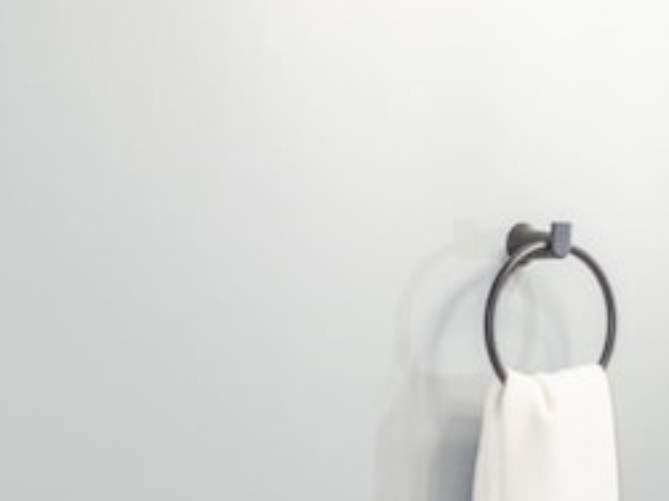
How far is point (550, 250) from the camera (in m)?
2.037
